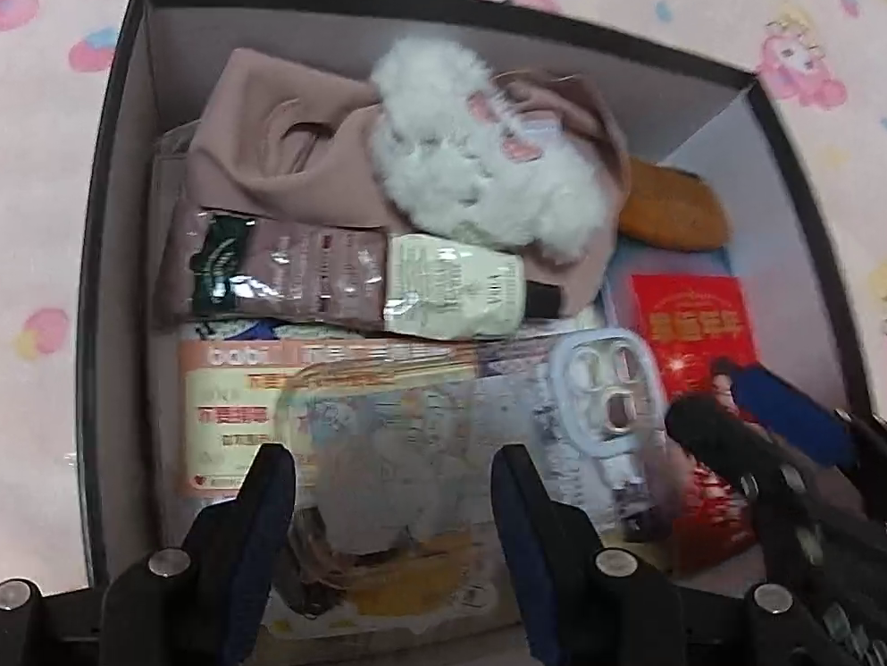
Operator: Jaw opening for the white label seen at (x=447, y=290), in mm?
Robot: around 34 millimeters
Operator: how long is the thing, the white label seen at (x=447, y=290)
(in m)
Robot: around 0.049 meters
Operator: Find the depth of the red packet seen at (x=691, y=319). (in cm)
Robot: around 24.2 centimeters
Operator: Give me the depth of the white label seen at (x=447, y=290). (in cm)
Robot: around 19.0 centimeters
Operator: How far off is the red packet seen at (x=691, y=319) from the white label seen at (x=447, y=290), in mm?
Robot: around 138 millimeters
